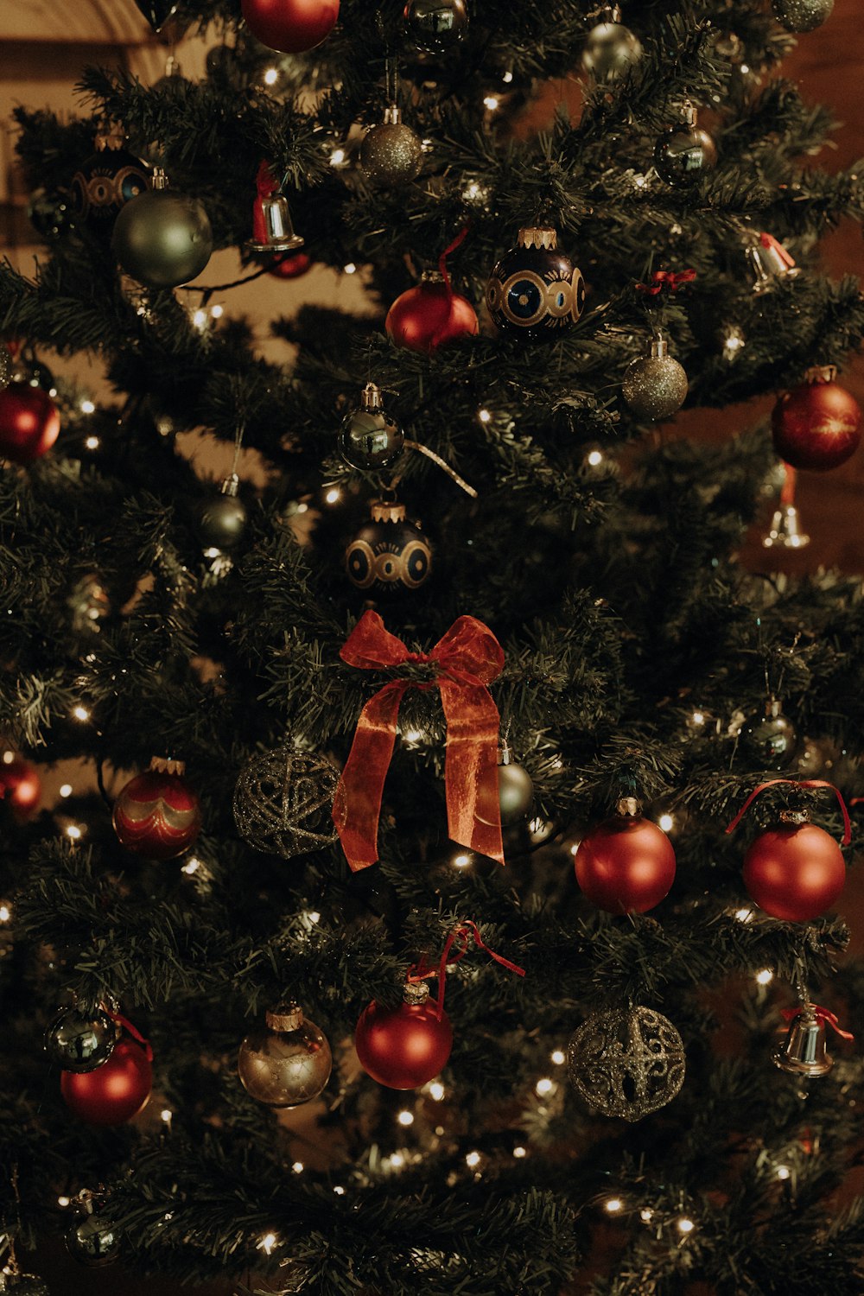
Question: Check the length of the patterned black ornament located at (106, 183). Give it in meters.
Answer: 0.067 meters.

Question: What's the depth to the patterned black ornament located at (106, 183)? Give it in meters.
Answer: 1.275 meters.

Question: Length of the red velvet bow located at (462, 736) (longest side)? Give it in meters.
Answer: 0.155 meters.

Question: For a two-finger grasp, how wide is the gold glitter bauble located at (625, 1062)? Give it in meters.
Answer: 0.071 meters.

